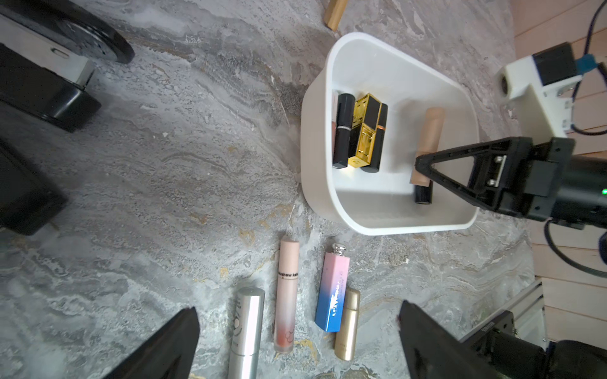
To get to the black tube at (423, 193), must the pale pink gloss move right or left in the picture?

Right

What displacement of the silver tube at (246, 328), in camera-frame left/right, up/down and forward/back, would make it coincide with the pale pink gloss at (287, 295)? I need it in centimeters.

Right 3.1 centimeters; up 1.4 centimeters; forward 2.3 centimeters

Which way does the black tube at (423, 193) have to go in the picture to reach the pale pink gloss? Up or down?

Down

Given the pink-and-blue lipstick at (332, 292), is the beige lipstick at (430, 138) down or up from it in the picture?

Up

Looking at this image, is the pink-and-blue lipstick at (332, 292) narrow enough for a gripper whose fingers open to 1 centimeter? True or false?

False

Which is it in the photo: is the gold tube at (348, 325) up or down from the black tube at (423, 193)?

Down

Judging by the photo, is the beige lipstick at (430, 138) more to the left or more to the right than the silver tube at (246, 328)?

Right

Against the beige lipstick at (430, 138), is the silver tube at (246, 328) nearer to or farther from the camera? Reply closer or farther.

Closer

